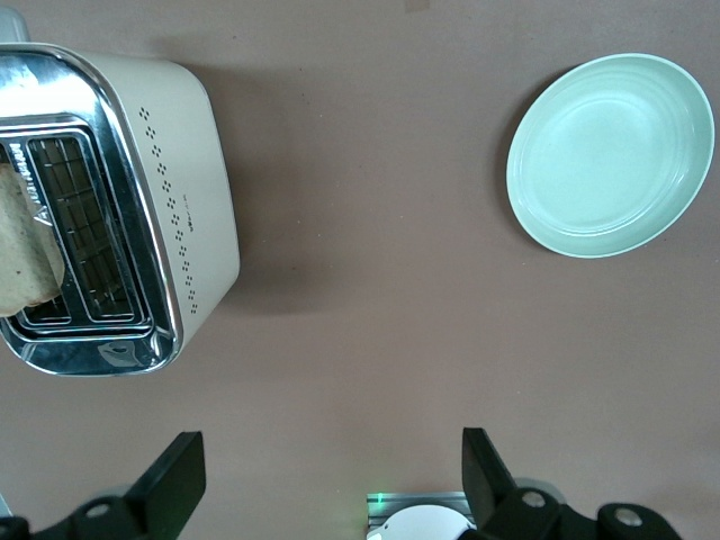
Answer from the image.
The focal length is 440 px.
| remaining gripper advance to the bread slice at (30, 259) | 6 inches |
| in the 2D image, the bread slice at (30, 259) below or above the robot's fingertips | above |
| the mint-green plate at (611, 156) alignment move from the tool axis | 10 inches right and 6 inches up |
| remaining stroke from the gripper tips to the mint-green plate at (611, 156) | 12 inches |
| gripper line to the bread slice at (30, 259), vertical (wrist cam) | 2 inches up |
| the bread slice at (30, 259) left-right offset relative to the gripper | 9 inches left |
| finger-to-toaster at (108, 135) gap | 10 inches |
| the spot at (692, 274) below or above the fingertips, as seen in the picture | above |
